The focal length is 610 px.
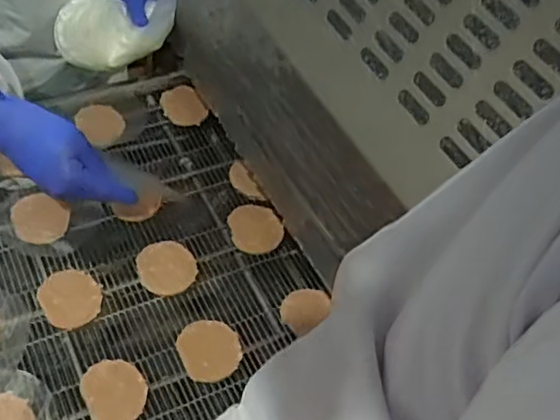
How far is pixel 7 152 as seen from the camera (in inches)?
25.80

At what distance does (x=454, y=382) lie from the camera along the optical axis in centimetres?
31.3

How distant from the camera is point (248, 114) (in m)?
0.704

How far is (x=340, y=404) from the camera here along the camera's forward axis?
38.4 centimetres

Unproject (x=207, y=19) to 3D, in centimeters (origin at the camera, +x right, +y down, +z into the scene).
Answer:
(-8.9, -22.0, 75.3)

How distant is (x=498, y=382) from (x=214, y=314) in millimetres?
456

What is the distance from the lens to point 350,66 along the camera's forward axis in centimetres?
57.1

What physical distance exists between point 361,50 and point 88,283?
0.372m

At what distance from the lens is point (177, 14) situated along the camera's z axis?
2.695 feet

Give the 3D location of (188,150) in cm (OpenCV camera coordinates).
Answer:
(-12.5, -7.5, 82.0)

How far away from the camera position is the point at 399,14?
54.4 cm

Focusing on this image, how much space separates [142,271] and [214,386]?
16.3 centimetres

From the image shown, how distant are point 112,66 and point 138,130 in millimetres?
90

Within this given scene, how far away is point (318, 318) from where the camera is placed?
2.184 feet

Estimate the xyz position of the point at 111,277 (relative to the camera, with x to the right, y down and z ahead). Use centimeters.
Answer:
(-19.2, 7.9, 67.0)

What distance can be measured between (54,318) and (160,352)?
0.122m

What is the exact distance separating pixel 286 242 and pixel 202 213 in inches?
4.45

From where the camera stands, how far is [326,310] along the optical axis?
0.669m
